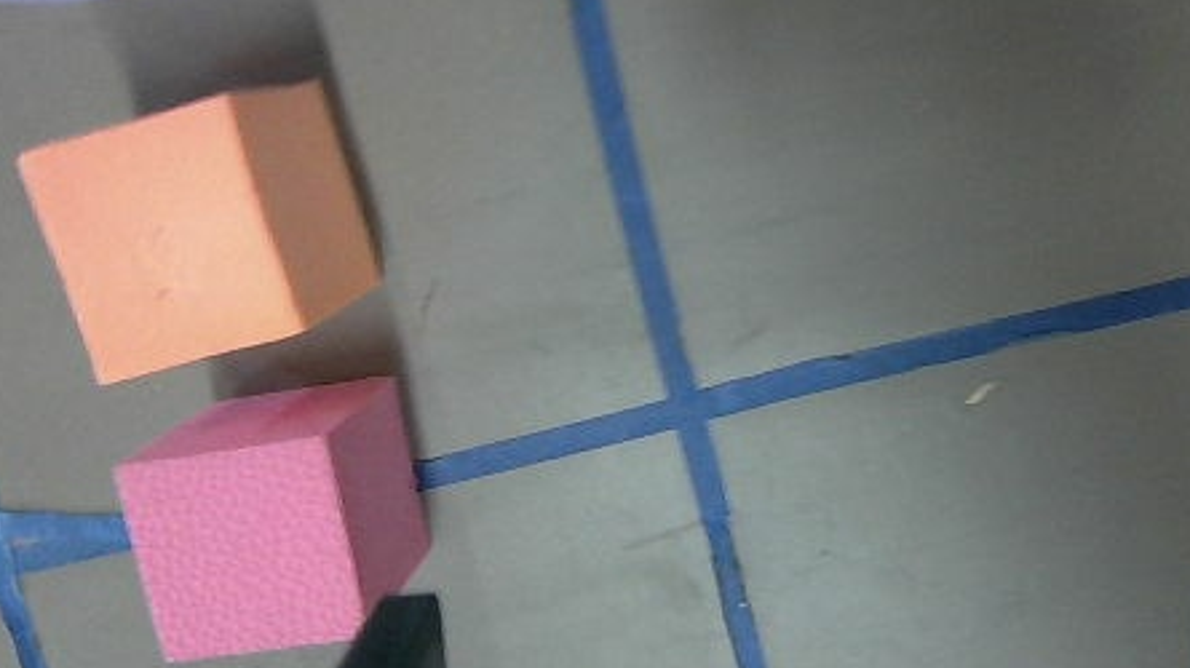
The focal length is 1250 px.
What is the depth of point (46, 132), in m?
0.371
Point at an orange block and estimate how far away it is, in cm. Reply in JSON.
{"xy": [207, 233], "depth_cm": 31.5}
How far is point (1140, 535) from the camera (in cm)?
38.8
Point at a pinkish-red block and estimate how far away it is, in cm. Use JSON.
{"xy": [276, 522], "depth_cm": 33.3}
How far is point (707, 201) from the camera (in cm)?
36.7
